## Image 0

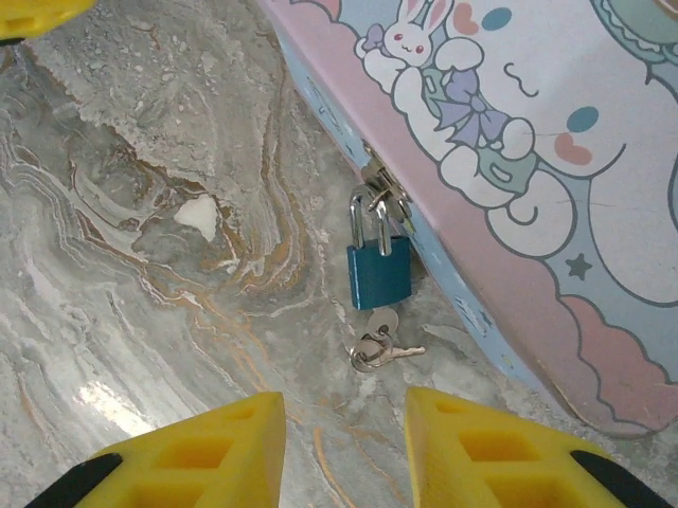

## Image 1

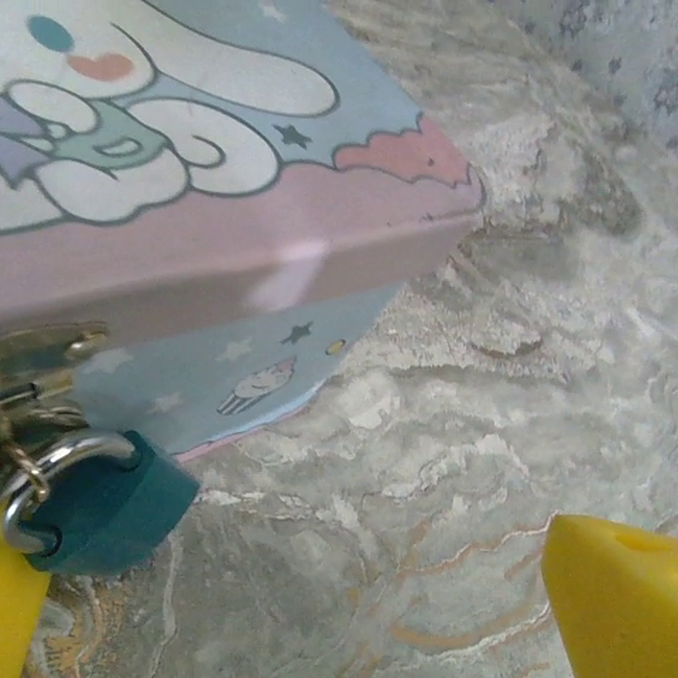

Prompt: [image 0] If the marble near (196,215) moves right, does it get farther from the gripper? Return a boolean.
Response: false

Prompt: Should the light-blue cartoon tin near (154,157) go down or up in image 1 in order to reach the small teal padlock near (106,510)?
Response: down

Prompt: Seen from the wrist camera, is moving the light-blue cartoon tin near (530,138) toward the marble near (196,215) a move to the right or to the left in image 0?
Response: left

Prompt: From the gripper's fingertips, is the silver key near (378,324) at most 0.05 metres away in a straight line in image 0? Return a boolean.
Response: false

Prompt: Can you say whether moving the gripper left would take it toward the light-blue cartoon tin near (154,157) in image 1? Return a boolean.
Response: true

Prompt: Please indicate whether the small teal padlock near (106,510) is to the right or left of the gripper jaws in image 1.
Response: left

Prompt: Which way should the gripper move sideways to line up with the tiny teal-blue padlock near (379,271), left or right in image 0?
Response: right

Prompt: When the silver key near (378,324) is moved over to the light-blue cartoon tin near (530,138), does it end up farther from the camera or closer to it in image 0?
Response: closer

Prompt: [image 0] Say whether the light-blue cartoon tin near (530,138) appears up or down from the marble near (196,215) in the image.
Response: up

